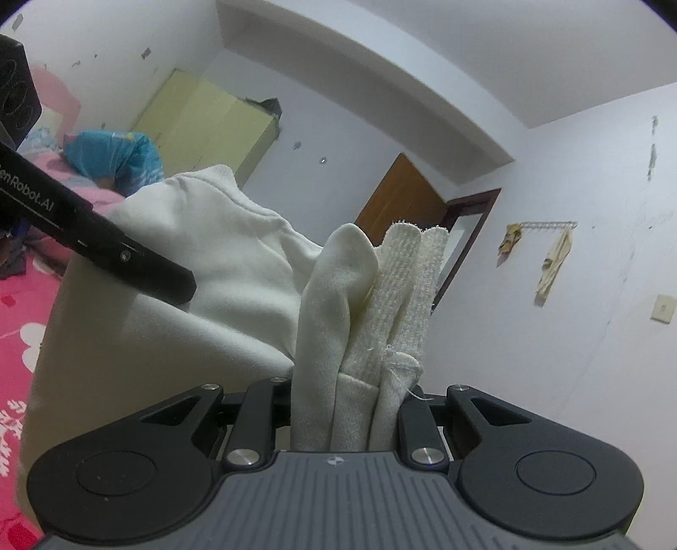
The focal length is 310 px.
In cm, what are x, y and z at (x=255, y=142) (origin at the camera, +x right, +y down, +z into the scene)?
(-58.7, -107.5, 206.0)

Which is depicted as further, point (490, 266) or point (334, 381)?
point (490, 266)

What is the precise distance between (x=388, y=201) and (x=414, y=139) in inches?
29.34

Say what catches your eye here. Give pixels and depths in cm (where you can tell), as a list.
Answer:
- ribbed hem (406, 288): 9.6 cm
- sweatshirt (236, 268)

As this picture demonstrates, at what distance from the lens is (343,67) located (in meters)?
2.294

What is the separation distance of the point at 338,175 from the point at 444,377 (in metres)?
1.811

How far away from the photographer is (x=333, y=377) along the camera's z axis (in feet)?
0.291

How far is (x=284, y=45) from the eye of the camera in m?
2.223

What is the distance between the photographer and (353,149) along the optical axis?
2.490 metres

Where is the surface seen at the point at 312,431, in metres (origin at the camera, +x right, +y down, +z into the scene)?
(-0.007, 0.041, 0.085)

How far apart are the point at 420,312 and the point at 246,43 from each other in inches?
127.86

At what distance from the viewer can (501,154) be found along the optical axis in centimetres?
191.5

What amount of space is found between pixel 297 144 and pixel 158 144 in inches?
44.77

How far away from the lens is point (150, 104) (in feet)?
6.017

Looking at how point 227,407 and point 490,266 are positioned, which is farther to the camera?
point 490,266

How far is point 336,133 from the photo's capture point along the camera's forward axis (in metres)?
2.453

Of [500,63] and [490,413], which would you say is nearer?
[490,413]

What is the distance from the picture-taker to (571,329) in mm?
908
